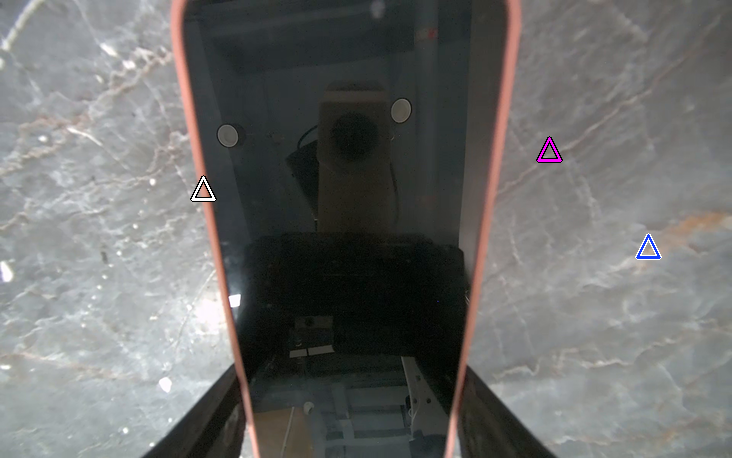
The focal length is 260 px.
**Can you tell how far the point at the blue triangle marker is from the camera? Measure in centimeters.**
8.0 centimetres

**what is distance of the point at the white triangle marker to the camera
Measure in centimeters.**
7.6 centimetres

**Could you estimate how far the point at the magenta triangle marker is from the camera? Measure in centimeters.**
7.2 centimetres

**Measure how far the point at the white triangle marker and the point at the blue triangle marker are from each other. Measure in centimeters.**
13.8 centimetres

